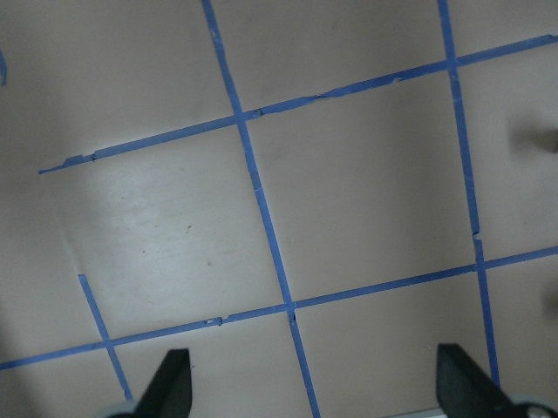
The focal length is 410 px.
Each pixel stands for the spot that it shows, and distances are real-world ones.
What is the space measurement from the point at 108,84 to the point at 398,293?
41.8cm

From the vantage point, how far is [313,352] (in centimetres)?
52.7

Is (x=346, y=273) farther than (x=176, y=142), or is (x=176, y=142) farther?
(x=346, y=273)

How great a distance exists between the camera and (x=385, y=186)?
46.9 cm

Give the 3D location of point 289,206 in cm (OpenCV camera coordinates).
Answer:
(1.0, -0.3, 47.9)

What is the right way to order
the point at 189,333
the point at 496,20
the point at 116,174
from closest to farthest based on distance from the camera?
the point at 496,20 → the point at 116,174 → the point at 189,333

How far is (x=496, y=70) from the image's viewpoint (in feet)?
1.419

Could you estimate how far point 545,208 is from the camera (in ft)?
1.536

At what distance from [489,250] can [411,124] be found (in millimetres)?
181

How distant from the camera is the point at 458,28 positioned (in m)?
0.423

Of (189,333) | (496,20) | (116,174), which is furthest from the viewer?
(189,333)

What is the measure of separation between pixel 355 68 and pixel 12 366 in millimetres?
589

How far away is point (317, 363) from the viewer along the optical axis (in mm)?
531

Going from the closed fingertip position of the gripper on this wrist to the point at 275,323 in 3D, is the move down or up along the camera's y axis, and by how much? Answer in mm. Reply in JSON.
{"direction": "down", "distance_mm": 89}

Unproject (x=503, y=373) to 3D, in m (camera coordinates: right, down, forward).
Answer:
(0.289, 0.213, 0.524)

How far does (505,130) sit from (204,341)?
0.442m

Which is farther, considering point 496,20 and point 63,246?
point 63,246

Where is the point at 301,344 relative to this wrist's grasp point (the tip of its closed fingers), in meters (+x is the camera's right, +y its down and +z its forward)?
(0.015, 0.118, 0.365)

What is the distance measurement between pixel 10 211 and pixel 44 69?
178mm

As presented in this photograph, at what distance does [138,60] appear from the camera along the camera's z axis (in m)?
0.444

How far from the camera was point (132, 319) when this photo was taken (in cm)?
52.5

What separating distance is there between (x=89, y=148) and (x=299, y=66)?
0.848 ft

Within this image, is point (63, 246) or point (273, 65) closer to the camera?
point (273, 65)

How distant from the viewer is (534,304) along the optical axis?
0.498 m

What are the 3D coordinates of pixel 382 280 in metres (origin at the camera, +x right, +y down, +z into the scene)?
(0.125, 0.088, 0.499)

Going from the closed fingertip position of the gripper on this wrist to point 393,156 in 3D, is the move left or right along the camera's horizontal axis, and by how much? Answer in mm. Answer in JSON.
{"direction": "right", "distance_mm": 116}

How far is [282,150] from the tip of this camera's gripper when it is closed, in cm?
32.8
